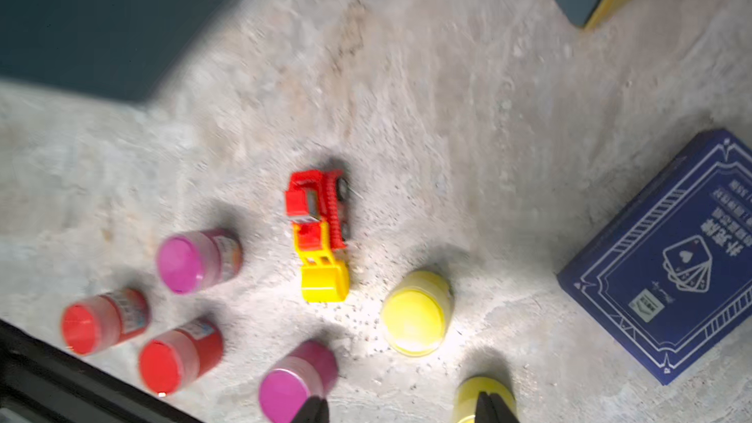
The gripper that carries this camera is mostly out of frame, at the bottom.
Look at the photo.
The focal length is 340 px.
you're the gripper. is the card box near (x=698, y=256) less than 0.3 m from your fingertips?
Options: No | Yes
Yes
